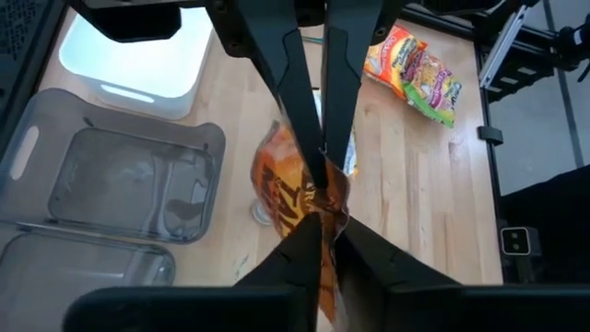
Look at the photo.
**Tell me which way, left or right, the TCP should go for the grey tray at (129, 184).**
Left

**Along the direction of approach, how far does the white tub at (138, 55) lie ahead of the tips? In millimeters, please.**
310 mm

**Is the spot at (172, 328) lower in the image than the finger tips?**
Yes

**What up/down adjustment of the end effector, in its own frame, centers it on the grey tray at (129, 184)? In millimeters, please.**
Down by 91 mm

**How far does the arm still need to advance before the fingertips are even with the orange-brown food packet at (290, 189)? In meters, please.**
0.019 m

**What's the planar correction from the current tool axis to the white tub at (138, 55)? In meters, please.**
Left by 0.215 m; up by 0.062 m

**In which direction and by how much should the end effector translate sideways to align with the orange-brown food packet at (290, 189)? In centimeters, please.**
Left by 1.3 cm

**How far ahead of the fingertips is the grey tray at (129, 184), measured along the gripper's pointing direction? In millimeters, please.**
248 mm

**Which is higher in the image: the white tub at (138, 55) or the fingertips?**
The white tub at (138, 55)

